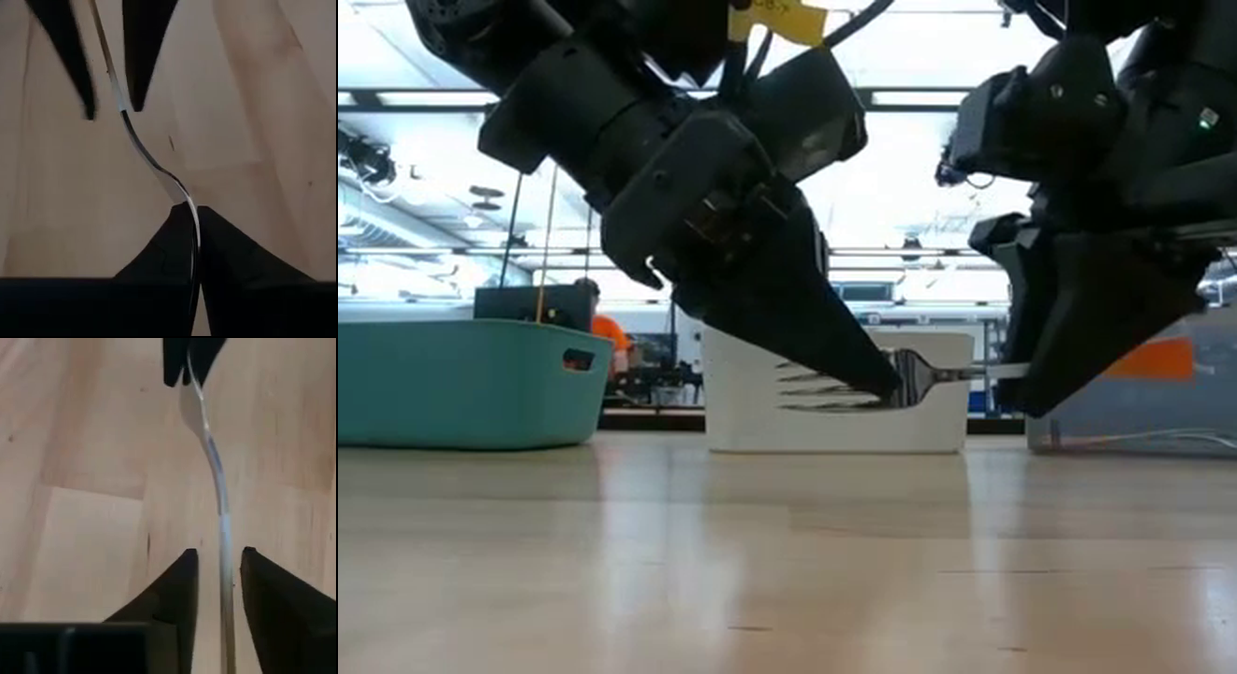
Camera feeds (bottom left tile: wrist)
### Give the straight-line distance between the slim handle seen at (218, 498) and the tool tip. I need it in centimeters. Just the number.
4

